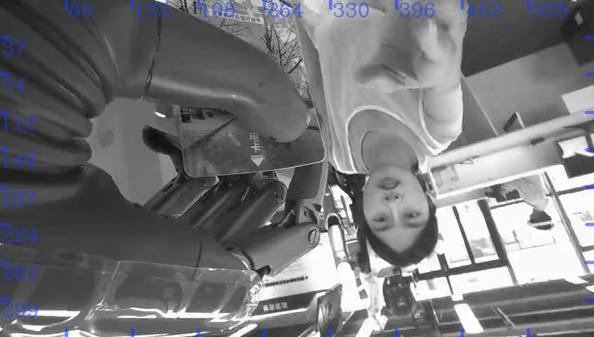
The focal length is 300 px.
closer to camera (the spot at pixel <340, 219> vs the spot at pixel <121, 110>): spot at pixel <121, 110>
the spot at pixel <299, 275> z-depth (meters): 7.78
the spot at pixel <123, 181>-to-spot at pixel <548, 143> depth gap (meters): 1.15
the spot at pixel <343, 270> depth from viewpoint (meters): 1.87
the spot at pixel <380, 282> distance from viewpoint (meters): 1.89
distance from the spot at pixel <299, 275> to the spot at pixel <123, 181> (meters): 7.03
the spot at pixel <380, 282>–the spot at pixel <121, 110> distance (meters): 1.74
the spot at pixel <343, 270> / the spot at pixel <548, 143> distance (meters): 2.05
